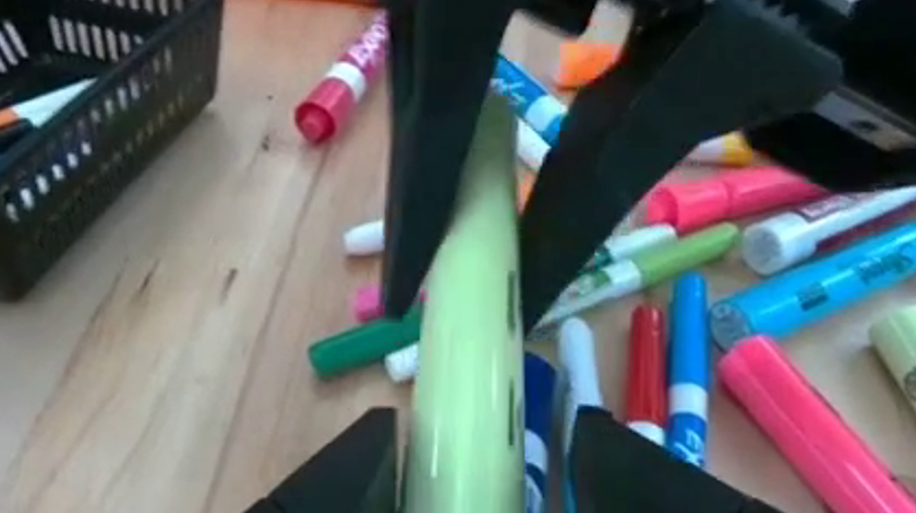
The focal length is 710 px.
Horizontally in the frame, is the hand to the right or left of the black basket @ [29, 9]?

Right.

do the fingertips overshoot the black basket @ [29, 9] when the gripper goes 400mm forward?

Yep.

